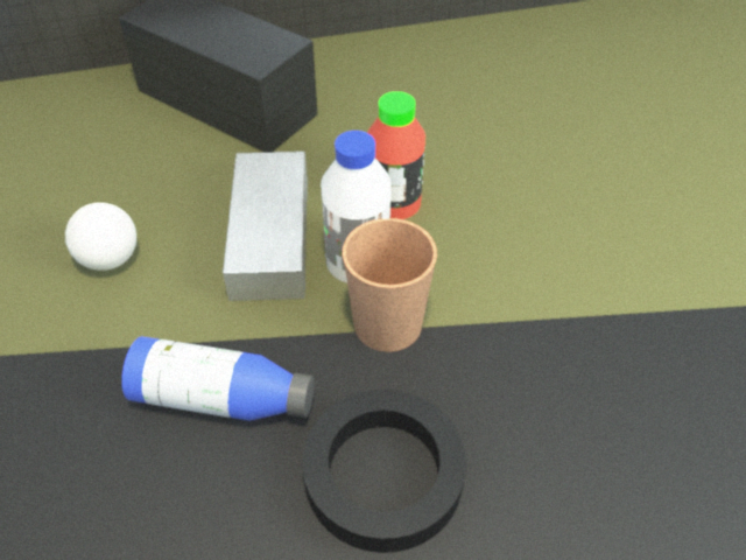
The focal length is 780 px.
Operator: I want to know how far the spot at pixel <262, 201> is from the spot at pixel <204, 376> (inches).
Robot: 7 in
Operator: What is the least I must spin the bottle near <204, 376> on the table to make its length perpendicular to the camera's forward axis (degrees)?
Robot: 11°
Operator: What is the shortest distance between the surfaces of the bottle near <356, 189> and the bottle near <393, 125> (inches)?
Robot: 1 in
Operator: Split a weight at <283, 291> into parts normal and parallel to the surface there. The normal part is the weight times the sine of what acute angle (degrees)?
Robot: 0°
